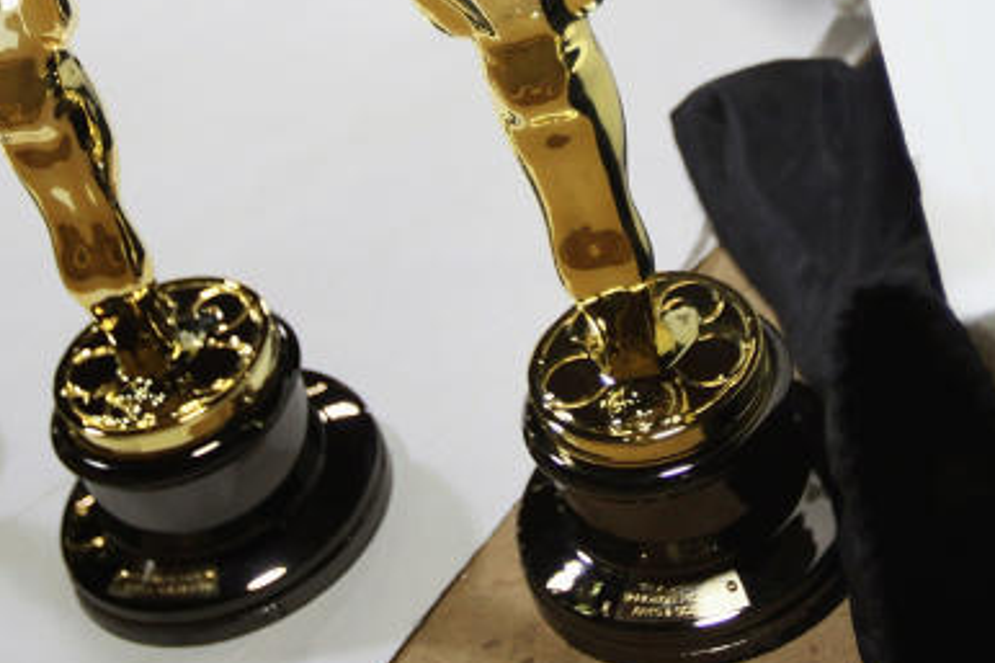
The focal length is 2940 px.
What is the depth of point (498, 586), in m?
1.111
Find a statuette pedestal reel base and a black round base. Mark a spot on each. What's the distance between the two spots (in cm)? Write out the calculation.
Statuette pedestal reel base: at (686, 540), depth ≈ 105.7 cm
Black round base: at (241, 548), depth ≈ 112.0 cm
Offset across the image ≈ 16.8 cm
Depth offset = 112.0 − 105.7 = 6.3 cm
Straight-line distance = √(offset across the image² + depth offset²) = √(16.8² + 6.3²) = 17.9 cm
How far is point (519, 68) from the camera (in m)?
0.986
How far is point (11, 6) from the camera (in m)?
1.012
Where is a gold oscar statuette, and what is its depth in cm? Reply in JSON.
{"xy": [630, 341], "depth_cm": 104.2}
